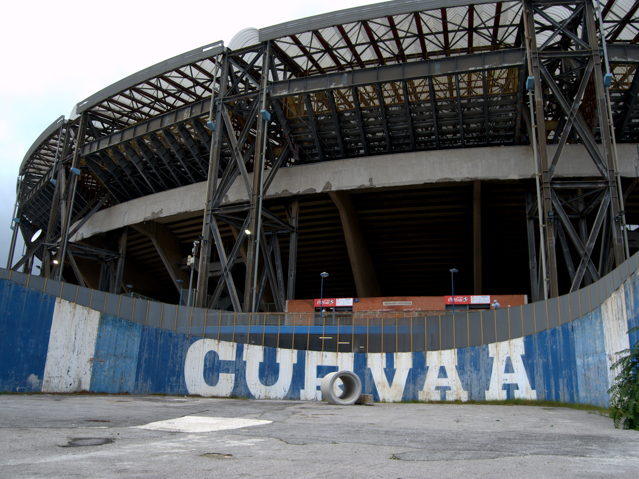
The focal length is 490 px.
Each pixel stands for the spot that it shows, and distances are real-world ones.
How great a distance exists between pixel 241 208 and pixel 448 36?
17562mm

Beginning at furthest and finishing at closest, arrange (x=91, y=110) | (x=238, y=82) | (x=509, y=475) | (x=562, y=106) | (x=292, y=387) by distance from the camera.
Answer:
(x=91, y=110) > (x=238, y=82) > (x=562, y=106) > (x=292, y=387) > (x=509, y=475)

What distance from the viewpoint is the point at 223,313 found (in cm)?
2406

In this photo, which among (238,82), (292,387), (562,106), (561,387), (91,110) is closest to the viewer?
(561,387)

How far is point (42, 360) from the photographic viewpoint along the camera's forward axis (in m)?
18.6

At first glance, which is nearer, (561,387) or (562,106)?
(561,387)

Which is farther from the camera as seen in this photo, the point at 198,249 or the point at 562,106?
the point at 198,249

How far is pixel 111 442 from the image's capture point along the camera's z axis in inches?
279

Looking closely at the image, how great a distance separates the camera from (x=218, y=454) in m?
6.36

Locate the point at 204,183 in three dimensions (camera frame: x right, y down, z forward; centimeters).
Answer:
(-860, -416, 3646)

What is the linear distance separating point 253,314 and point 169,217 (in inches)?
714

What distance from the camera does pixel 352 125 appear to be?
34.3 metres

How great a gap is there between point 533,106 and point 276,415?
975 inches

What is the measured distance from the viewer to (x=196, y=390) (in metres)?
21.9

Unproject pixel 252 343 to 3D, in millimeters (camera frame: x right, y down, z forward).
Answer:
(-3210, 4997, 23445)

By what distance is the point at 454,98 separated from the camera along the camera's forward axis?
31.3m

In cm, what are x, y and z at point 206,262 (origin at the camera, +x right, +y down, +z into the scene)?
(-708, 146, 3043)

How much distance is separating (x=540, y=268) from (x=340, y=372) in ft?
63.2

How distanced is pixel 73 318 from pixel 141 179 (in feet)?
84.1

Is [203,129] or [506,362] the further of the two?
[203,129]

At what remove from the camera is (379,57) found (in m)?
33.1

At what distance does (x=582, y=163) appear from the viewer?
30.0 m

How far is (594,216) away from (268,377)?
25621 mm
